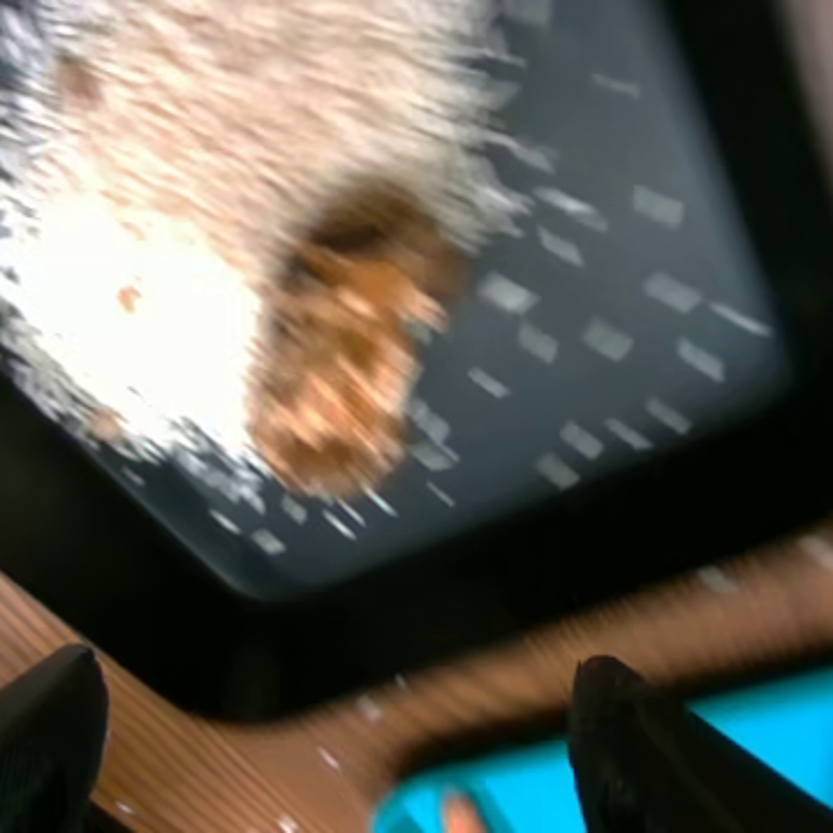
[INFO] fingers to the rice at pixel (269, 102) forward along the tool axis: 3.4in
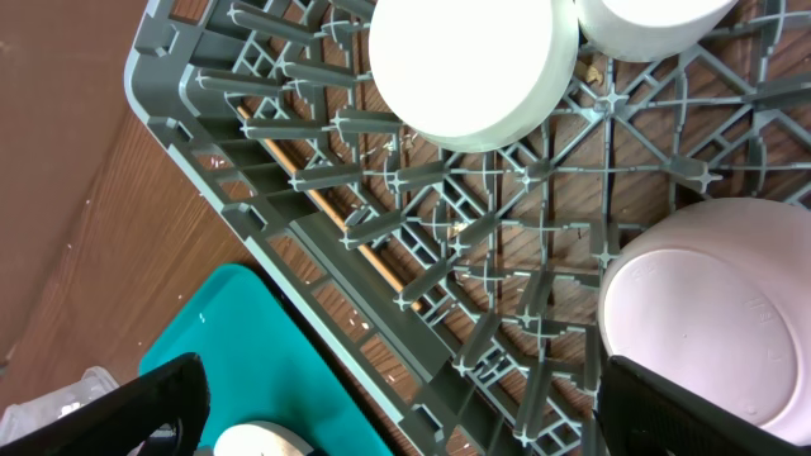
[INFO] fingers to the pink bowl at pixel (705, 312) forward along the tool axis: 2.9in
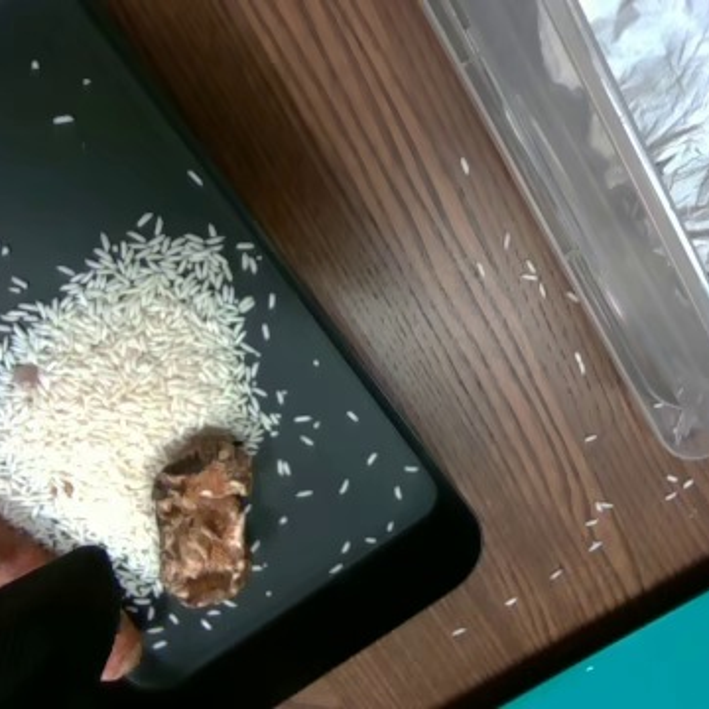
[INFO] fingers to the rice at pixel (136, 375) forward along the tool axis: 5.6in
